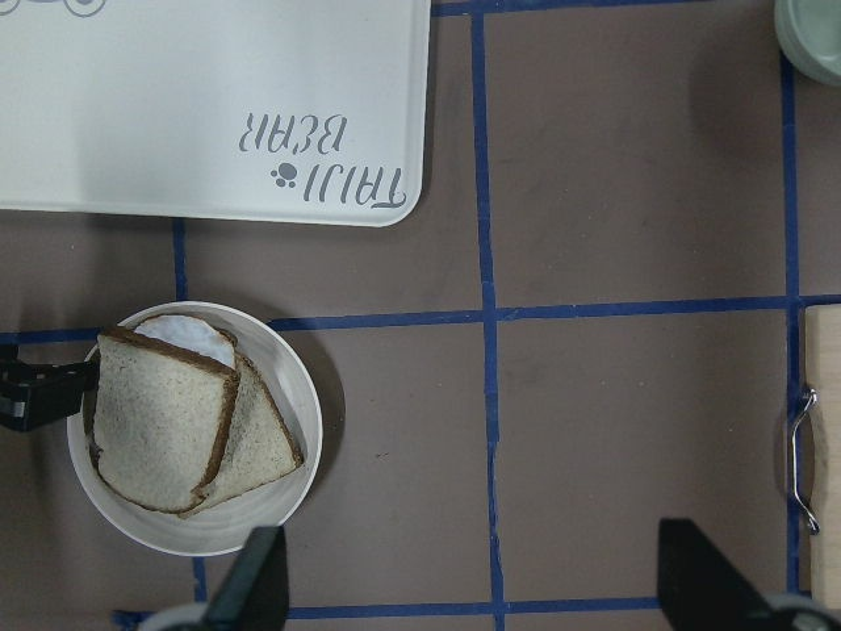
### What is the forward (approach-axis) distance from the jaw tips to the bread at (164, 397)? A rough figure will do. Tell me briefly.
The bread at (164, 397) is 292mm ahead.

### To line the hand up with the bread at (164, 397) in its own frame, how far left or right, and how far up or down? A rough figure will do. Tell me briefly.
Move 205mm left and 36mm down.

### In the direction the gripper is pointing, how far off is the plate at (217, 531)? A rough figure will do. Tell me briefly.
About 312mm.

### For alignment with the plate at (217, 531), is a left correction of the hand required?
Yep.

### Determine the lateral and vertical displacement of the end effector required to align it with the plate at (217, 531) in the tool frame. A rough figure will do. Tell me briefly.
Shift 177mm left and 150mm down.

